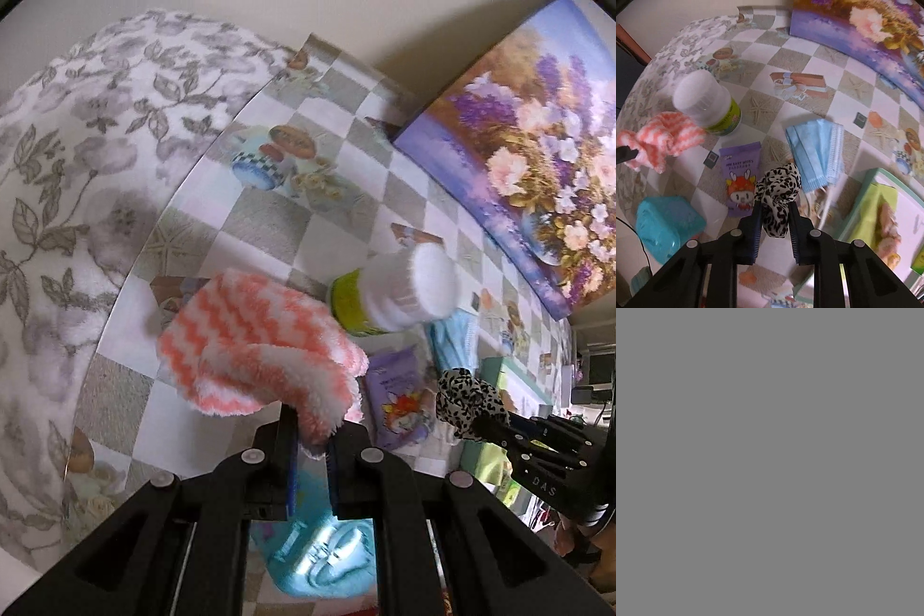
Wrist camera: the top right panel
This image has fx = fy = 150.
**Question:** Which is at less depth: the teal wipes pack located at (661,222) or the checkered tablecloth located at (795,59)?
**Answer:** The teal wipes pack is the nearer one.

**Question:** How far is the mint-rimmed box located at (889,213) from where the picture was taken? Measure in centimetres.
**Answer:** It's about 14.3 centimetres away.

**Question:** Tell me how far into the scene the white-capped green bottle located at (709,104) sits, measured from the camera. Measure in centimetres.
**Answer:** It's about 13.4 centimetres away.

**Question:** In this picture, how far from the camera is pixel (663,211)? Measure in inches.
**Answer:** 5.2 inches from the camera.

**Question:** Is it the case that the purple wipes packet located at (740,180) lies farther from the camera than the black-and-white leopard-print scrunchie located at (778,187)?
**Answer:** yes

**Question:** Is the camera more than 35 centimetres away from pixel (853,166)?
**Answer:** no

